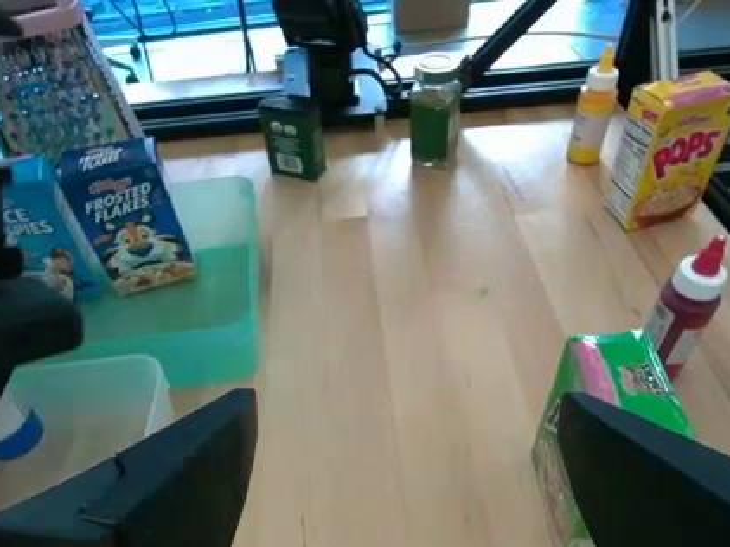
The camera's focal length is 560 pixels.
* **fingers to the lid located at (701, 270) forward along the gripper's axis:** 0.235 m
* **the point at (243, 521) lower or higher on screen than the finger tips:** lower
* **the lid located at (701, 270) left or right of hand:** right
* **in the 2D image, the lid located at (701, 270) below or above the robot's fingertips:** above
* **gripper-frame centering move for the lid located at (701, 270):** 0.202 m to the right; 0.034 m down
